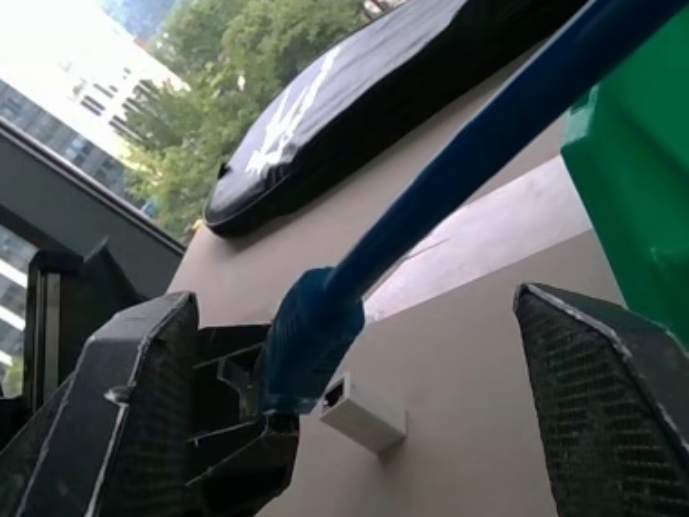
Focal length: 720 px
The straight-line distance between the surface at 626,345 and the surface at 227,247 is 63.8 cm.
The surface at 448,200 and the surface at 436,253 sit about 28.9 cm from each other.
The distance from the camera to the surface at 303,372 comes out to 11.4 cm.
